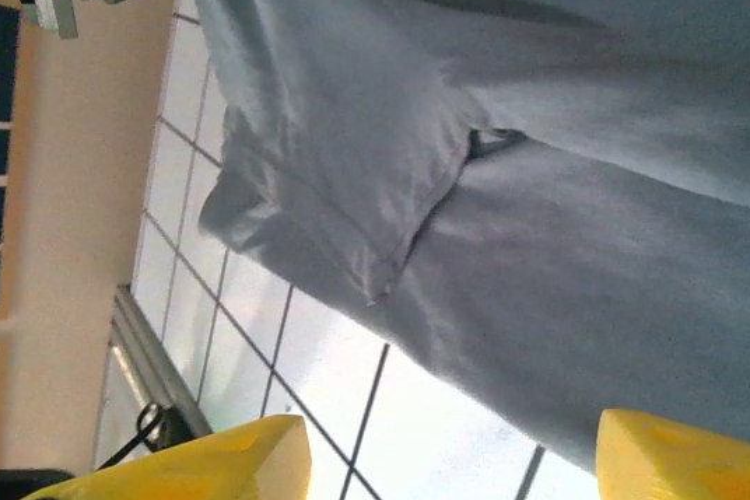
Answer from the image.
To bring the tool in line with the grey cloth at x=672, y=255, nudge it right.
